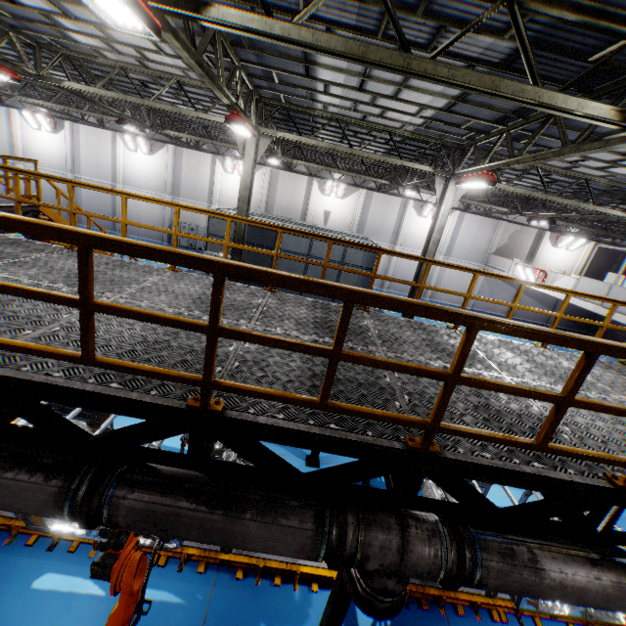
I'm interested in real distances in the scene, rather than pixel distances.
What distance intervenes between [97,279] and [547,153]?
30.5 ft

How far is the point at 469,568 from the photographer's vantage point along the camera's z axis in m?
2.58

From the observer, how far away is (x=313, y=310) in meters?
5.89

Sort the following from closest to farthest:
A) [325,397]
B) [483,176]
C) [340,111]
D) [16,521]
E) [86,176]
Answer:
[325,397] → [16,521] → [483,176] → [340,111] → [86,176]

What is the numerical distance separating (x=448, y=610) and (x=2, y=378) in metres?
7.37

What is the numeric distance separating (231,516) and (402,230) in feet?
89.1

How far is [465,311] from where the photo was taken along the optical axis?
243 centimetres

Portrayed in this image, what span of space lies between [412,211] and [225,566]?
1052 inches

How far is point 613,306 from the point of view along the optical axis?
21.1 ft

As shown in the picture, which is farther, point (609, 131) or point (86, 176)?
point (86, 176)

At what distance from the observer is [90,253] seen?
2.32 m

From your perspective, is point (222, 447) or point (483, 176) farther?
point (483, 176)

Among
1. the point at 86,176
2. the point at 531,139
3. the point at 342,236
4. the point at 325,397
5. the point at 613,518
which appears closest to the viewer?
the point at 325,397

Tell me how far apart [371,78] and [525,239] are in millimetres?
25929

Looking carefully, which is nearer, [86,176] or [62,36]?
[62,36]

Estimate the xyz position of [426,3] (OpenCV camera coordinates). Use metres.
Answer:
(1.67, -4.53, 4.58)

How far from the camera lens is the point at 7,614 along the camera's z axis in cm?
428

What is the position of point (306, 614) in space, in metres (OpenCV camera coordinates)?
(-0.10, 4.80, 4.98)

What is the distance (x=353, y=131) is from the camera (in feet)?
42.5

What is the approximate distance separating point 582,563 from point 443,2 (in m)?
6.99

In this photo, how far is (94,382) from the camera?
9.07ft

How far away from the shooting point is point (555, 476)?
114 inches

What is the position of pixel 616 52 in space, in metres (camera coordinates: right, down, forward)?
(4.07, -3.50, 4.20)
